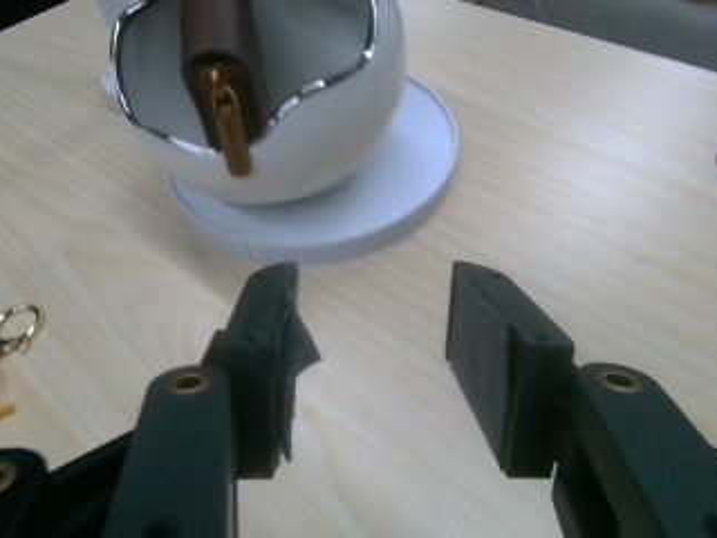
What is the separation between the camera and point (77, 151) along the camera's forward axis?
0.305 metres

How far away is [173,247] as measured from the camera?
0.251 meters

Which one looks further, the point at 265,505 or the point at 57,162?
the point at 57,162

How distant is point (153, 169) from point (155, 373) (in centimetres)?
14.1

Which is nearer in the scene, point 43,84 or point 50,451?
point 50,451

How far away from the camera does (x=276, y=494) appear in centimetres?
17.6

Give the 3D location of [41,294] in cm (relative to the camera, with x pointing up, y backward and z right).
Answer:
(-1.3, -23.4, -16.0)

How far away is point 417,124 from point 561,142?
3.36 inches

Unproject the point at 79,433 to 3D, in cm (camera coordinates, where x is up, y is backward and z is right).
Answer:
(-6.7, -19.1, -11.4)

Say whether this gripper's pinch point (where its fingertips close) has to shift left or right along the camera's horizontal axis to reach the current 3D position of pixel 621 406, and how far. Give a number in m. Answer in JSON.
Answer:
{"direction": "right", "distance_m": 0.033}

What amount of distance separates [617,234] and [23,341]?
29.0 cm

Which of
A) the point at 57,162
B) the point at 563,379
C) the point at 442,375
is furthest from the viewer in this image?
the point at 57,162

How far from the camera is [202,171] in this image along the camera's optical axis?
199 millimetres

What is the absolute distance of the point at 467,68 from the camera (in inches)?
13.69

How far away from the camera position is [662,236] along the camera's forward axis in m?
0.247

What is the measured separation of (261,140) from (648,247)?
19.0cm

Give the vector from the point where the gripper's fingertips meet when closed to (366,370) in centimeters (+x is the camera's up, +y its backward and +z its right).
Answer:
(-3.6, -9.3, 0.1)

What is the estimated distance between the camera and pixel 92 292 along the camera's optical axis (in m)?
0.235

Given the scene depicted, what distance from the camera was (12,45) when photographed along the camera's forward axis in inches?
15.66

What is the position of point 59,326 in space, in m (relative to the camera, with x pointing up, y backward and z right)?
(-0.027, -0.223, -0.143)

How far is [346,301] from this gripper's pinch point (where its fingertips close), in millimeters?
115

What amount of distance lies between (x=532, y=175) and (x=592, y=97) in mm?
91

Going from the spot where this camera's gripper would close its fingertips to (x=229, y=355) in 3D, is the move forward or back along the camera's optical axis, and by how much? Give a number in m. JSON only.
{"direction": "back", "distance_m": 0.042}

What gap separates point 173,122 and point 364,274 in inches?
4.44

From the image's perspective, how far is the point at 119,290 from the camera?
0.235 metres

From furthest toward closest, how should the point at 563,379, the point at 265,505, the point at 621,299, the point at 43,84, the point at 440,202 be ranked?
the point at 43,84
the point at 440,202
the point at 621,299
the point at 265,505
the point at 563,379
